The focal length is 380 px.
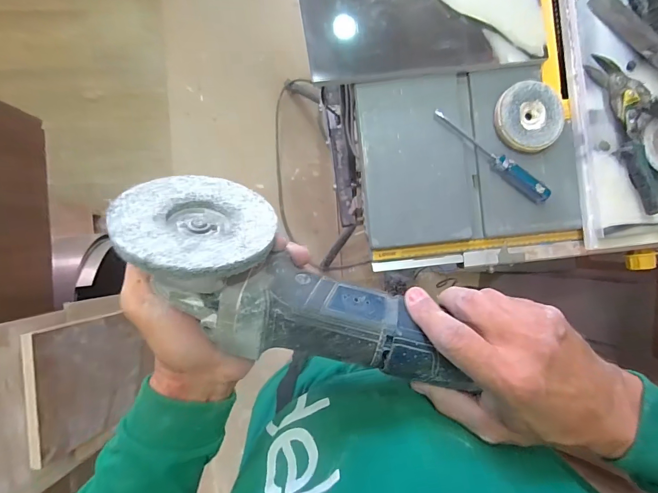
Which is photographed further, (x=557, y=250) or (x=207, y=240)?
(x=557, y=250)

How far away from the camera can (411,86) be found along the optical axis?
541mm

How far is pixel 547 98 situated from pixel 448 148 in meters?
0.161

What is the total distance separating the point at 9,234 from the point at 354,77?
0.673m

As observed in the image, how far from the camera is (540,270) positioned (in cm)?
111.2

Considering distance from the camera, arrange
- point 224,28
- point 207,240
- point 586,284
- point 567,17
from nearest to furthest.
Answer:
point 207,240
point 567,17
point 586,284
point 224,28

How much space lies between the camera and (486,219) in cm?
54.3

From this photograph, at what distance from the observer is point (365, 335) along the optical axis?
0.859ft

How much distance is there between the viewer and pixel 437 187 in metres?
0.541

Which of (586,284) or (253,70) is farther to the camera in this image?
(253,70)

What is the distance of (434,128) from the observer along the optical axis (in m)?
0.539

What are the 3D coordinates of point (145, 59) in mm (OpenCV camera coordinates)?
(-687, -711, 1505)

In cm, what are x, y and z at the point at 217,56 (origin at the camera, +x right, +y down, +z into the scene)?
(-39.1, -68.3, 139.7)

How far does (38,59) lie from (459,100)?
164.3 cm

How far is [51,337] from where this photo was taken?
0.714 m

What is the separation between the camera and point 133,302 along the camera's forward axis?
0.269 metres

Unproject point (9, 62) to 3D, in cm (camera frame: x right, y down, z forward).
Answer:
(-114.8, -66.8, 149.1)

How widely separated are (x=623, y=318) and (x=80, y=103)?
74.92 inches

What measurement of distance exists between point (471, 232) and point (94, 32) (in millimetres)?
1660

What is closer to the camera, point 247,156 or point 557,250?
point 557,250

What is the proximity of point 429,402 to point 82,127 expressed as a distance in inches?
55.81

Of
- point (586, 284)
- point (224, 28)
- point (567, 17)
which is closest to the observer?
point (567, 17)

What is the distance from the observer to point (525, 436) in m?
0.245
